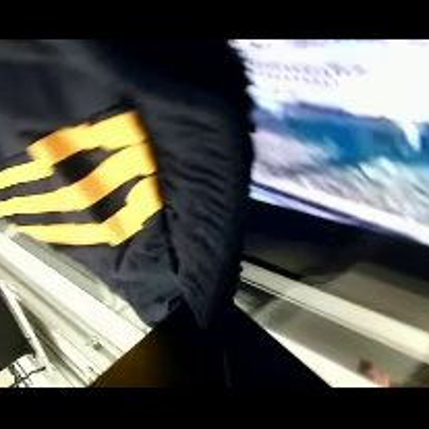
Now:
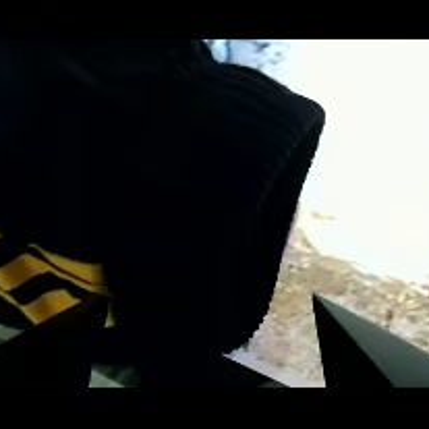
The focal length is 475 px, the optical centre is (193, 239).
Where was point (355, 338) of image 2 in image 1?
on the gripper
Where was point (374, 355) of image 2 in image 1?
on the gripper
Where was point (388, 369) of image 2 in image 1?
on the gripper
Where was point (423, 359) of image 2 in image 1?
on the gripper
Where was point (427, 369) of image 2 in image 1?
on the gripper
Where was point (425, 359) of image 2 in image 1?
on the gripper
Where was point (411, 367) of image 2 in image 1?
on the gripper
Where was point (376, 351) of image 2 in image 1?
on the gripper
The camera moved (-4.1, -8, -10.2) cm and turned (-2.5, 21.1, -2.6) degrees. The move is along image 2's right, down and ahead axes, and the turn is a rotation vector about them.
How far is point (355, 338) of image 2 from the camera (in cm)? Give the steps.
In image 1: it moves with the camera, so can't triangulate
Depth ≈ 12.4 cm
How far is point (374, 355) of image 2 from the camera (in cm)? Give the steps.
In image 1: it moves with the camera, so can't triangulate
Depth ≈ 11.5 cm
